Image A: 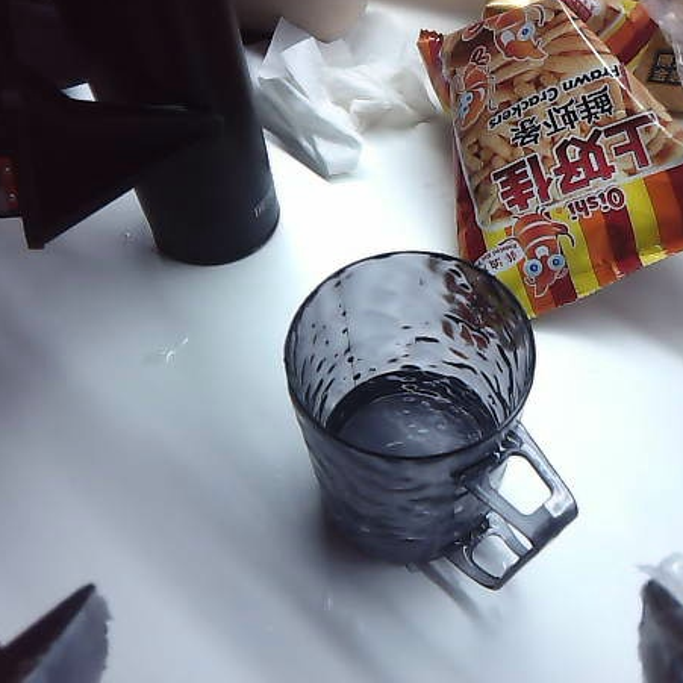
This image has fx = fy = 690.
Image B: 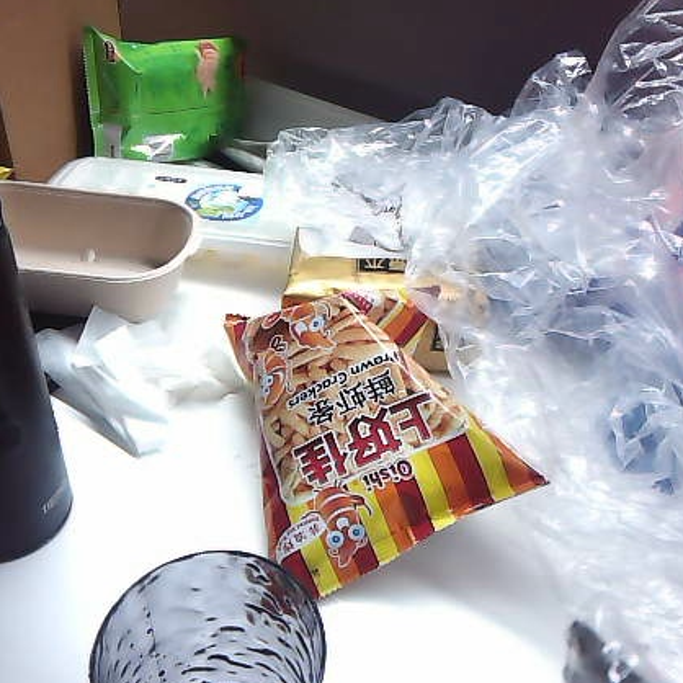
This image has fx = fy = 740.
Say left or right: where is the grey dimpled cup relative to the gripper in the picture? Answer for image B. left
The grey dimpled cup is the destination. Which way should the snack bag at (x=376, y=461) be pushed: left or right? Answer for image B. left
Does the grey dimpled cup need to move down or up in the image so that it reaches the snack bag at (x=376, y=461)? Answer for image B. up
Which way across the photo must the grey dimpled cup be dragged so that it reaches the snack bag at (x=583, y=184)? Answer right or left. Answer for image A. right
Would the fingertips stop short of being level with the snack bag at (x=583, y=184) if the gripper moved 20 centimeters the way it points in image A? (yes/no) yes
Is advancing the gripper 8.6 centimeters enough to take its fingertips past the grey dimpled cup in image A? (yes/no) no
